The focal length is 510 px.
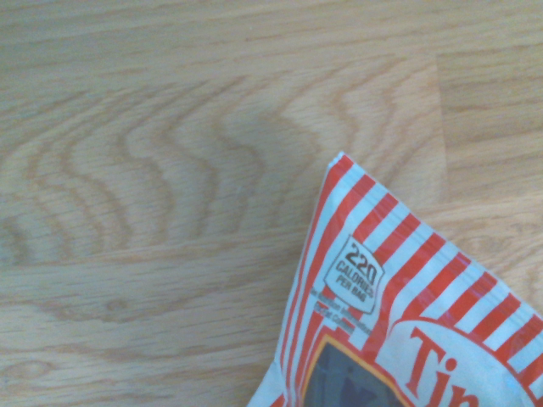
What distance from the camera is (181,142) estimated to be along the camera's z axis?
0.532 feet

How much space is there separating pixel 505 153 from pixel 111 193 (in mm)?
132

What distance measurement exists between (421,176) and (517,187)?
0.116 feet

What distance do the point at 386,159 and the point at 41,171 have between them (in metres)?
0.109

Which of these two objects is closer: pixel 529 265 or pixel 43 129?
pixel 43 129

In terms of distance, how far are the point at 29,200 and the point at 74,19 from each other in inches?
2.22

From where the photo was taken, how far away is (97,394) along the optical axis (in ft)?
0.536

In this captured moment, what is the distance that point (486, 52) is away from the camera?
0.576ft

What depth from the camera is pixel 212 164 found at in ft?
0.538

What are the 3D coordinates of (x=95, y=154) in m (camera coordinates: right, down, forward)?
(-0.054, -0.015, 0.159)

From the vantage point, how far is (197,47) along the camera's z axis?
16.1 centimetres

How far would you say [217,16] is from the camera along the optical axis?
162 millimetres

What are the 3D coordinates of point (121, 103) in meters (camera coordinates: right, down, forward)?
(-0.046, -0.031, 0.159)

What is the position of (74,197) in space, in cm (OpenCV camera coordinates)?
(-6.0, -0.2, 15.9)

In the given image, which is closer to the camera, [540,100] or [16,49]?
[16,49]

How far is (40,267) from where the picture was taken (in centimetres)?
15.9

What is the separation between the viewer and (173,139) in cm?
16.2

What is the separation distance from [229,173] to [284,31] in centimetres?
4.9

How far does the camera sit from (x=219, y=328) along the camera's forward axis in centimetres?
16.7

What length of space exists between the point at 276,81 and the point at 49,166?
0.245 ft
